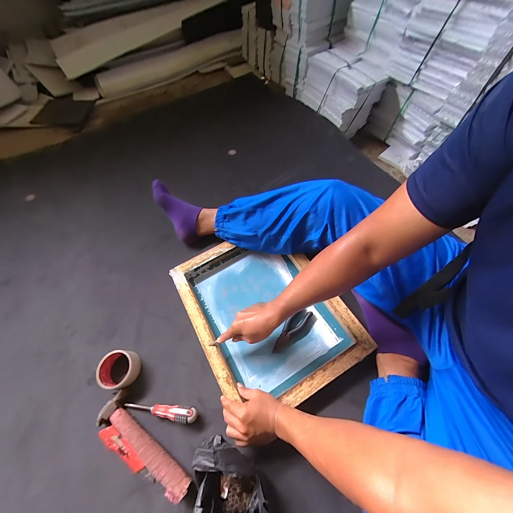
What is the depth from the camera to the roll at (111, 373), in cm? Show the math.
Edge pixels: (96, 369), (141, 369)
Physical size across the view ≈ 11.5 cm
Apparent size = 141 - 96 = 45 px
Focal length ≈ 220 px
Depth = focal length · physical size / apparent size = 220 · 11.5 / 45 = 56.2 cm
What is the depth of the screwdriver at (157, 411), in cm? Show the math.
Edge pixels: (123, 406), (197, 417)
Physical size across the view ≈ 18.0 cm
Apparent size = √((197 - 123)² + (417 - 406)²) = 75 px
Depth = focal length · physical size / apparent size = 220 · 18.0 / 75 = 52.8 cm
